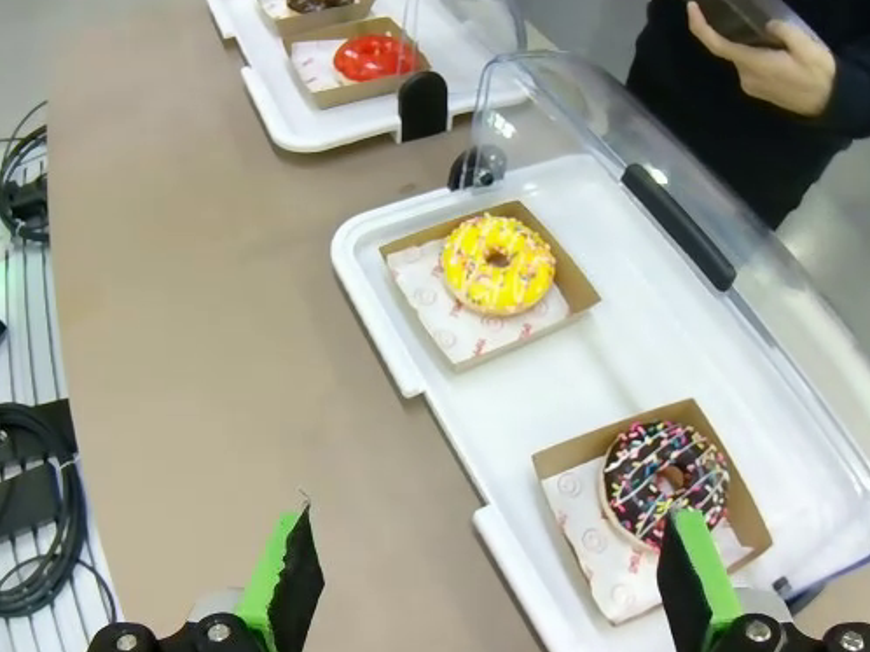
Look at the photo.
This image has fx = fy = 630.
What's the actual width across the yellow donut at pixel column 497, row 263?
~93 mm
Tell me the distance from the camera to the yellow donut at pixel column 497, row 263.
~537 mm
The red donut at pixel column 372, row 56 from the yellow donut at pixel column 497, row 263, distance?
~320 mm
